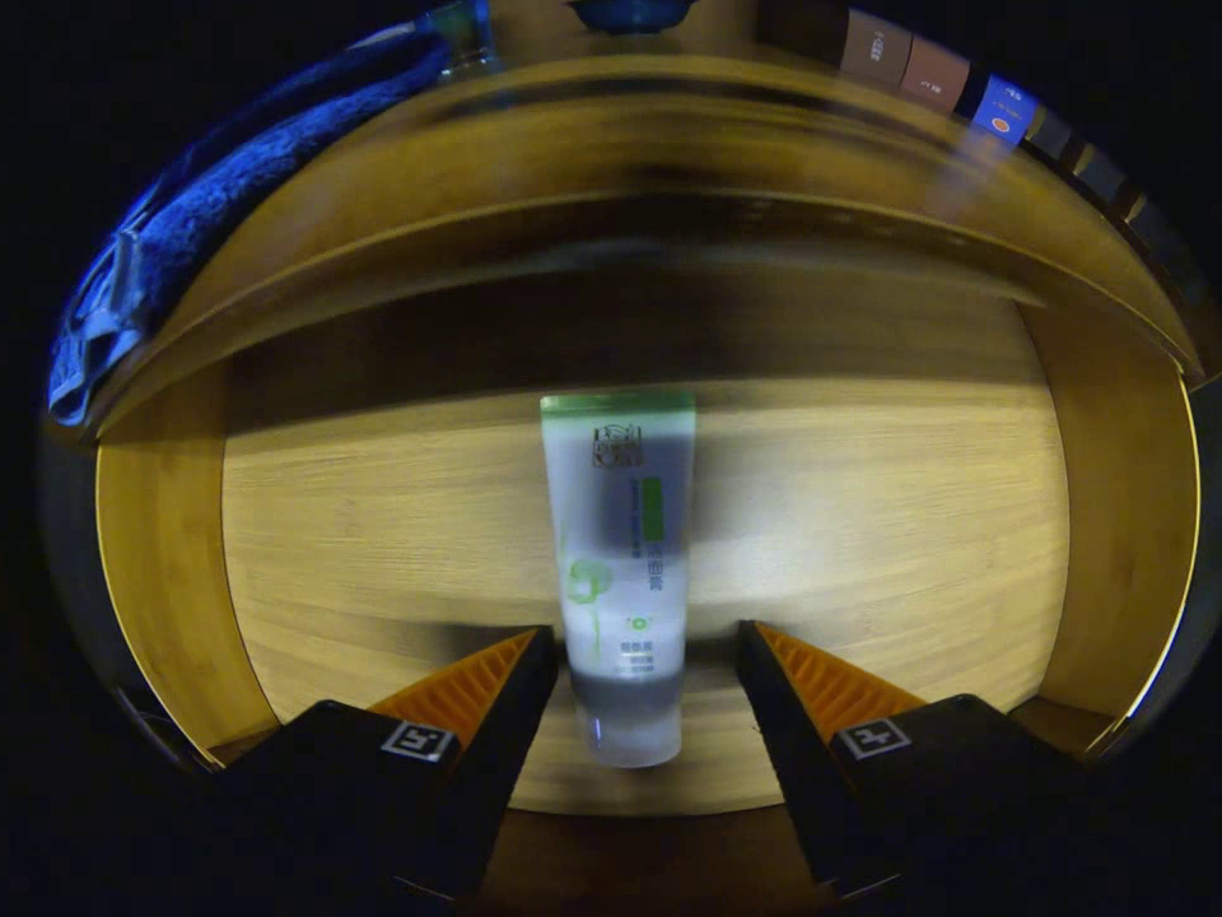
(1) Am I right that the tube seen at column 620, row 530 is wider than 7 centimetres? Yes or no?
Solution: No
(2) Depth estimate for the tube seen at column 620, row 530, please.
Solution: 4.4 inches or so.
